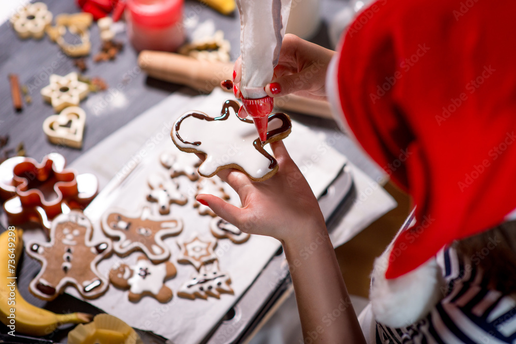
The image puts the spot at <458, 158> at a depth of 20.8 inches.
The image puts the rolling pin located at <213, 78> at a depth of 39.6 inches.
The image puts the spot at <226, 275> at a depth of 33.5 inches.
The image puts the spot at <1, 73> at a depth of 40.6 inches.
